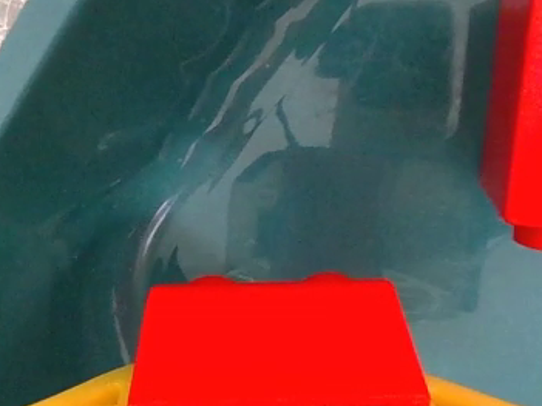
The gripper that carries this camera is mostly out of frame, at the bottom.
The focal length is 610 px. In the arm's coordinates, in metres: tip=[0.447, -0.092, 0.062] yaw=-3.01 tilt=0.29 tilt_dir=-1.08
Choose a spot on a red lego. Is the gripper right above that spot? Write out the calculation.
Red lego: pixel (277, 369)
Where the gripper would land: (276, 402)
Error right in the image ≈ 0.003 m
Error up in the image ≈ 0.017 m
Image right, in the arm's axes = (cos(yaw), sin(yaw)) = (cos(-3.01), sin(-3.01)) = (-0.991, -0.131)
Image up, in the arm's axes = (-sin(yaw), cos(yaw)) = (0.131, -0.991)
Move = error right × image right + error up × image up = 0.003 × (-0.991, -0.131) + 0.017 × (0.131, -0.991) = (-0.001, -0.017) m
Target = tip + move = (0.447, -0.092) + (-0.001, -0.017) = (0.446, -0.109) m
Distance to move = √((-0.001)² + (-0.017)²) = 0.017 m
Lined up (within 0.02 m)? 0.017 < 0.02, so yes
